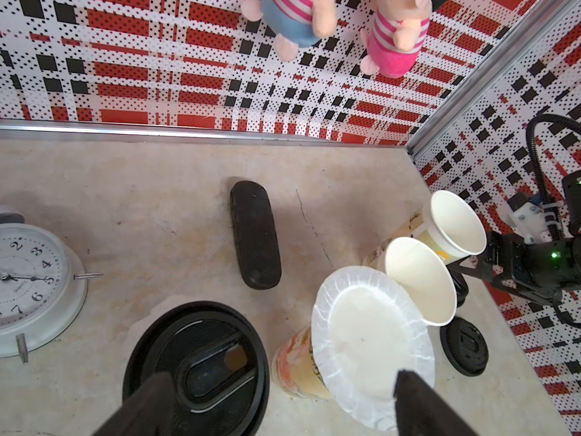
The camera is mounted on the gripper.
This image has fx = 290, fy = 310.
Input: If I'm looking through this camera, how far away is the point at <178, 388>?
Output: 6.3 in
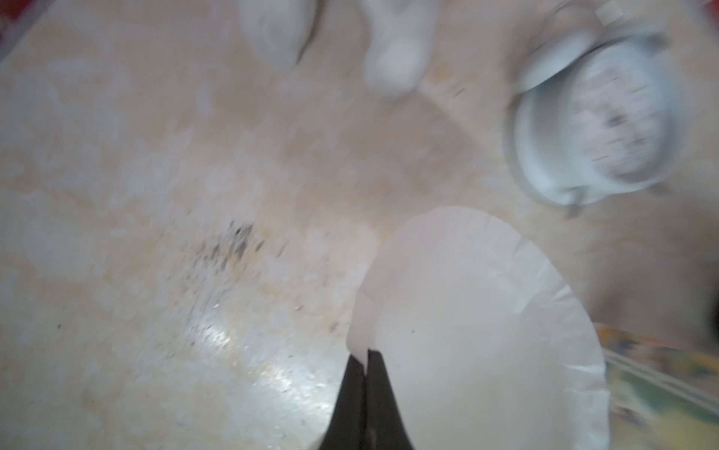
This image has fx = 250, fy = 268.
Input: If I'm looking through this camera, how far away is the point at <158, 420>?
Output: 7.2 in
